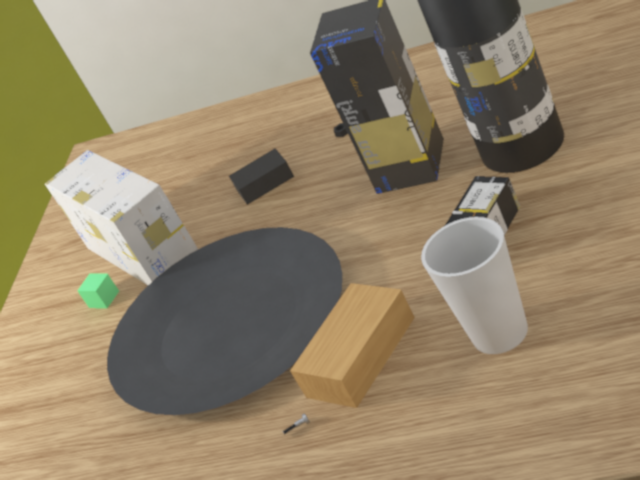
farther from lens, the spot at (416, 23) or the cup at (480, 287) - The spot at (416, 23)
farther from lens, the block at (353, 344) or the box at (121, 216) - The box
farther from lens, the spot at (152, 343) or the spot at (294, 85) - The spot at (294, 85)
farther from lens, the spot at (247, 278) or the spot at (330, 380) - The spot at (247, 278)
